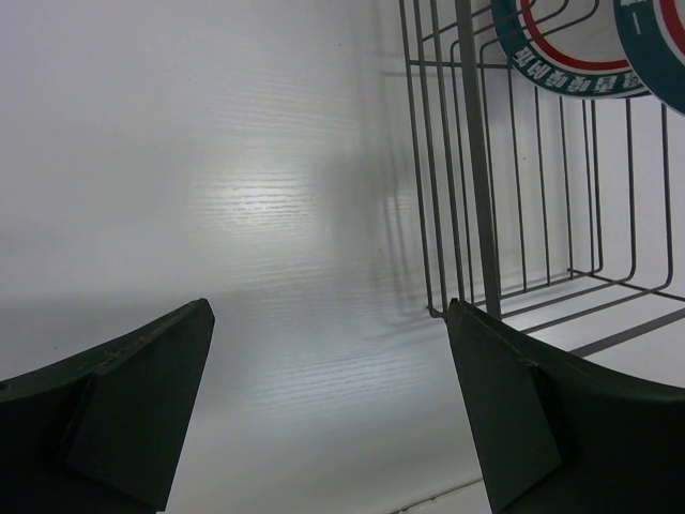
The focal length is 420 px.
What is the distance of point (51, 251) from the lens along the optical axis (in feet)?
0.769

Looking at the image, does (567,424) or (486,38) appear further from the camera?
(486,38)

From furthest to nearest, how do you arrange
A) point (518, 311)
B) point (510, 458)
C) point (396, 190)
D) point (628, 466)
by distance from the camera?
point (518, 311) → point (396, 190) → point (510, 458) → point (628, 466)

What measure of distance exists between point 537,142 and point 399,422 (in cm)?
27.8

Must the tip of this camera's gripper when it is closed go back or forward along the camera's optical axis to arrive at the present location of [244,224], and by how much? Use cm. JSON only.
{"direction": "forward", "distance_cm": 12.9}

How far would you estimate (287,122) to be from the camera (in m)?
0.286

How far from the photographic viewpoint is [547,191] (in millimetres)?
394

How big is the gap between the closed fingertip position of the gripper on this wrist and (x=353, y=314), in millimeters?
169

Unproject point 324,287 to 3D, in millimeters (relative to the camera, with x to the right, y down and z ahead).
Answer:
(-16, 22, 305)

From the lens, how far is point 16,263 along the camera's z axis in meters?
0.228

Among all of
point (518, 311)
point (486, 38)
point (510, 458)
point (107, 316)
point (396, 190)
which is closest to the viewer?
point (510, 458)

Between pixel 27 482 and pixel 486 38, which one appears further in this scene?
pixel 486 38

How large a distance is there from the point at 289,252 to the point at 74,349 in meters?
0.141

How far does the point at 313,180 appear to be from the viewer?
296mm

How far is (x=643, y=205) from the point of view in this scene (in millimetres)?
460

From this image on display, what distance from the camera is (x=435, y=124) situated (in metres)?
0.337

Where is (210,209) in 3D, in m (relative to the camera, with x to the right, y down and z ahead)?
(-0.087, -0.031, 0.268)

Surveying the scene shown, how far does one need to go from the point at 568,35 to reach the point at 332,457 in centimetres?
36.6

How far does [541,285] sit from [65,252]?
38.3 cm

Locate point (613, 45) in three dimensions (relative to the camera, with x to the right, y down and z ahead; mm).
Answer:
(187, -148, 290)

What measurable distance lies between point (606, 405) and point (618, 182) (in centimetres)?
46.5

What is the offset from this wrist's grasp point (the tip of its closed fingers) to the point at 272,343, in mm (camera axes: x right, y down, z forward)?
(-45, 41, 142)

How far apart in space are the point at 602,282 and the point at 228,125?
1.306 feet

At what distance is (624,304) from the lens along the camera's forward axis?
0.456 meters

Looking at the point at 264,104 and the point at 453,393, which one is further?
the point at 453,393

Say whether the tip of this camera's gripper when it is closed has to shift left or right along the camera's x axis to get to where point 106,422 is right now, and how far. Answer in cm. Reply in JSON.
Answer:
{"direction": "left", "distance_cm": 4.1}

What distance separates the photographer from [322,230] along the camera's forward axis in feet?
0.989
